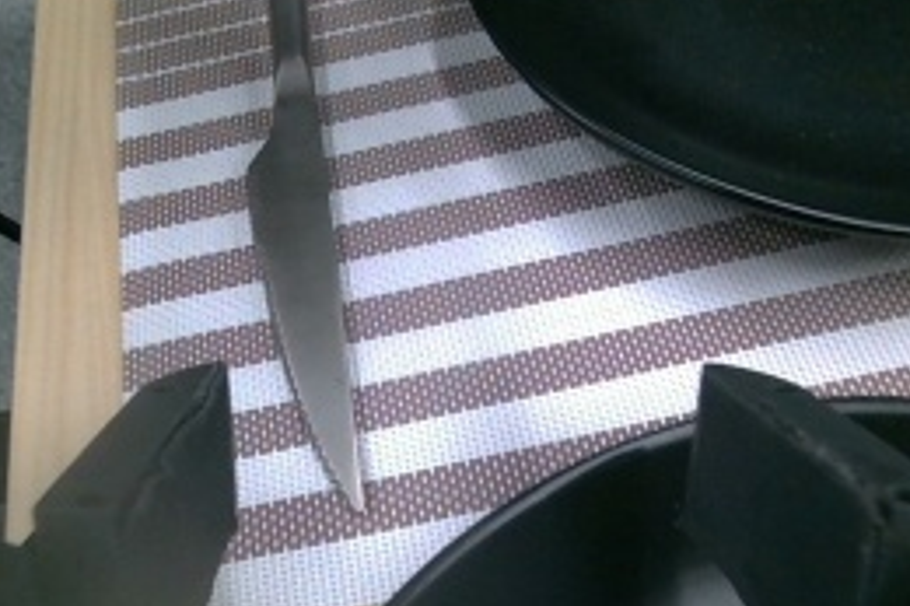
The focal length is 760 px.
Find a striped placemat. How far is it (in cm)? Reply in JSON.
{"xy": [561, 278], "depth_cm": 18.0}
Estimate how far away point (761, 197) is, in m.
0.152
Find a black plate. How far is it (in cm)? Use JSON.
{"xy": [890, 89], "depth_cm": 18.4}
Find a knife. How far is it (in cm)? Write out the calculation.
Location: (288, 183)
Edges: (255, 235), (331, 227)
Span in pixels = sqrt((331 - 255)**2 + (235 - 227)**2) = 76 px
Physical span ~ 2.0 cm
Depth = focal length * physical span / span in pixels = 760 * 2.0 / 76 = 20.0 cm
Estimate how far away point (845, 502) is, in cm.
6.9
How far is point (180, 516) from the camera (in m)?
0.083
